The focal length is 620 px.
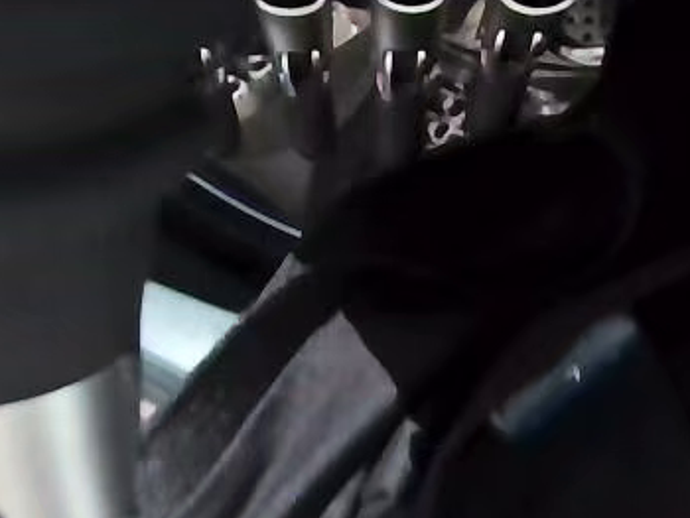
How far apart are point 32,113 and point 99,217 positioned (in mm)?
11

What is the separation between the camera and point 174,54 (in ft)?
0.185

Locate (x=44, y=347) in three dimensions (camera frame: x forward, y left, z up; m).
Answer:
(0.063, 0.031, -0.009)

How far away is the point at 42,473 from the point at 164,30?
2.07 inches

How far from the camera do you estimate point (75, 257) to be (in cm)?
5.9

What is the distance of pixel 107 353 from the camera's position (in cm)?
6.9

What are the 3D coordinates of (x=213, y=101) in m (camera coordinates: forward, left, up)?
(0.065, 0.014, 0.016)

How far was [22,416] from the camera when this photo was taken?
0.220 feet

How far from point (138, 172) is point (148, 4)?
1.5cm

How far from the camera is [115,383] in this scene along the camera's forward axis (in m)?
0.073

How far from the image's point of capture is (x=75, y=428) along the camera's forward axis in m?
0.071

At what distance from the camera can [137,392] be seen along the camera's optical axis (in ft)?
0.257

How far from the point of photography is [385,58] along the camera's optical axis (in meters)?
0.146

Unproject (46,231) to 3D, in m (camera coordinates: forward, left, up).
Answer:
(0.055, 0.027, 0.002)

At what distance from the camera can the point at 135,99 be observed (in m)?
0.056

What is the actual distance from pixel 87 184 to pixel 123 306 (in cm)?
1.6
